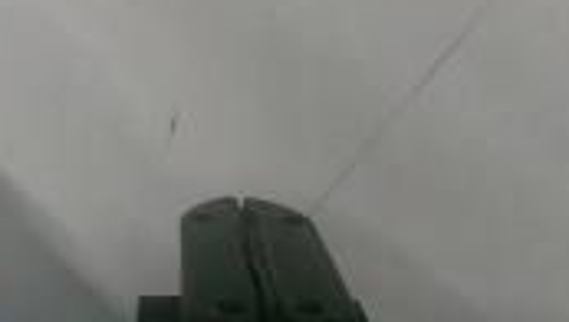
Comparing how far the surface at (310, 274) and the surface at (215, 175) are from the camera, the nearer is the surface at (310, 274).
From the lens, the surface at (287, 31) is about 139mm away.
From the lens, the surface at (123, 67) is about 134mm away.
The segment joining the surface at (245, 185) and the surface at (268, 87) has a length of 19mm.
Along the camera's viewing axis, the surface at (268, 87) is 137mm out.
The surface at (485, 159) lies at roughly 139mm from the camera.
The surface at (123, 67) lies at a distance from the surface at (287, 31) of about 32mm.
